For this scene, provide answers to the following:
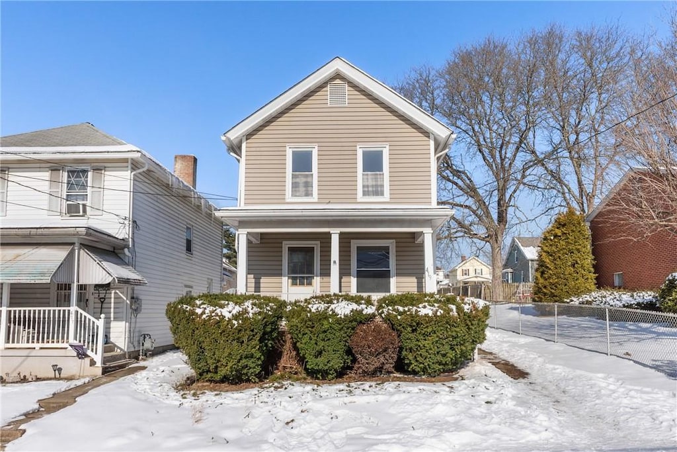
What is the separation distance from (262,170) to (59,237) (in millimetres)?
5245

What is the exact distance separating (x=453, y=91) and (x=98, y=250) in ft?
74.6

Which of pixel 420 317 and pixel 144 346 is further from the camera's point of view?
pixel 144 346

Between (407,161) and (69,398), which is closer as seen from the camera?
(69,398)

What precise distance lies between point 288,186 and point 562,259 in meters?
11.7

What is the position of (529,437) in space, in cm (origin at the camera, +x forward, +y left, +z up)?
(640, -246, -271)

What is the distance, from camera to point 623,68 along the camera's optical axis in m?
18.3

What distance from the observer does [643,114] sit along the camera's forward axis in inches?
474

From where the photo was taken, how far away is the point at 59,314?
13.5 metres

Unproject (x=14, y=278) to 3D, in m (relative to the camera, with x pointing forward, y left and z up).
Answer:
(10.84, 7.06, -1.14)

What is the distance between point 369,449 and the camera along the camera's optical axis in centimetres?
594

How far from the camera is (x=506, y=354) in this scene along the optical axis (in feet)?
40.3

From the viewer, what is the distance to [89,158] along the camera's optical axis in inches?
549

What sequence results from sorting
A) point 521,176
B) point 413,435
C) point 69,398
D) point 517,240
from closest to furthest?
point 413,435, point 69,398, point 521,176, point 517,240

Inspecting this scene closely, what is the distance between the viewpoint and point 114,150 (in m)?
13.8

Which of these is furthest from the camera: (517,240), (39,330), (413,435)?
(517,240)

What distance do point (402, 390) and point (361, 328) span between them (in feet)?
4.76

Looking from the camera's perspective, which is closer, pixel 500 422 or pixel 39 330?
pixel 500 422

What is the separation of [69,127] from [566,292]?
18.6m

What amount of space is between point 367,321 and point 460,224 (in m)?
21.0

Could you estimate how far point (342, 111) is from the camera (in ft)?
45.7

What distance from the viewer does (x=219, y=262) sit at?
76.0 ft

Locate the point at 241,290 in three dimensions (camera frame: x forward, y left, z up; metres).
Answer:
(12.09, 2.35, -1.57)
